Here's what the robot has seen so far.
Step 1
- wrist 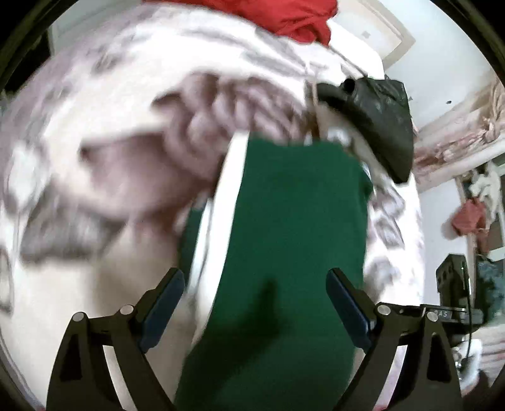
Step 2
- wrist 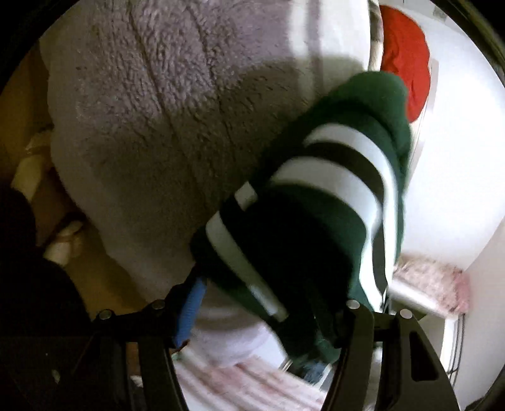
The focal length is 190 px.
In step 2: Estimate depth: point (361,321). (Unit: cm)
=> 6.3 cm.
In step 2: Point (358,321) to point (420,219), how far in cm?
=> Somewhere around 227.9 cm.
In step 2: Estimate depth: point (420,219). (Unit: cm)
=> Somewhere near 153.6 cm.
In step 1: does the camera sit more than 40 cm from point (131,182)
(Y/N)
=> N
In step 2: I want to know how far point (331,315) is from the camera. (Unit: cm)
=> Its depth is about 7.4 cm.
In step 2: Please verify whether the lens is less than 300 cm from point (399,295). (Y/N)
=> Y
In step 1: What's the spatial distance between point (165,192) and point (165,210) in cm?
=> Straight line: 2.2 cm.
